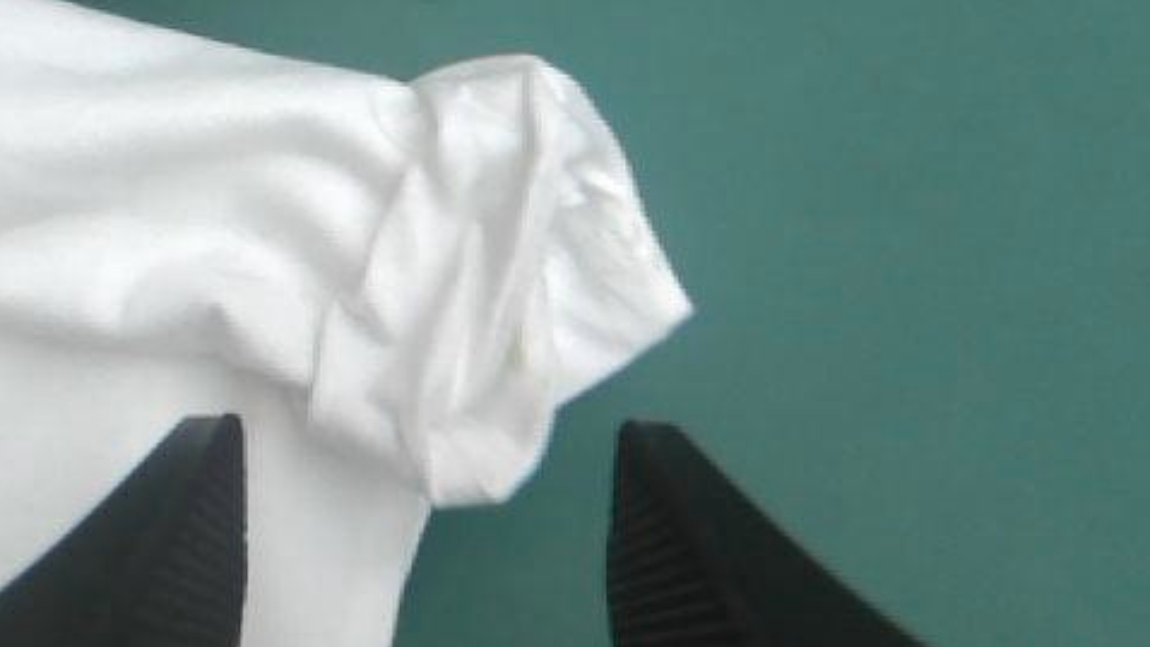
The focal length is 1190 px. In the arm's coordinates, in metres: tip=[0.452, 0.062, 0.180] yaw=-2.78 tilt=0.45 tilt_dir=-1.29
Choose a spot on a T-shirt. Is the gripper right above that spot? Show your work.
T-shirt: pixel (494, 294)
Spot straight below the gripper: (406, 436)
Offset right in the picture ≈ 0.013 m
Offset up in the picture ≈ 0.022 m
Picture right, in the arm's axes = (cos(yaw), sin(yaw)) = (cos(-2.78), sin(-2.78)) = (-0.935, -0.354)
Picture up, in the arm's axes = (-sin(yaw), cos(yaw)) = (0.354, -0.935)
Move = offset right × picture right + offset up × picture up = 0.013 × (-0.935, -0.354) + 0.022 × (0.354, -0.935) = (-0.004, -0.025) m
Target = tip + move = (0.452, 0.062) + (-0.004, -0.025) = (0.448, 0.037) m
Distance to move = √((-0.004)² + (-0.025)²) = 0.025 m
Lined up (within 0.02 m)? 0.025 ≥ 0.02, so no
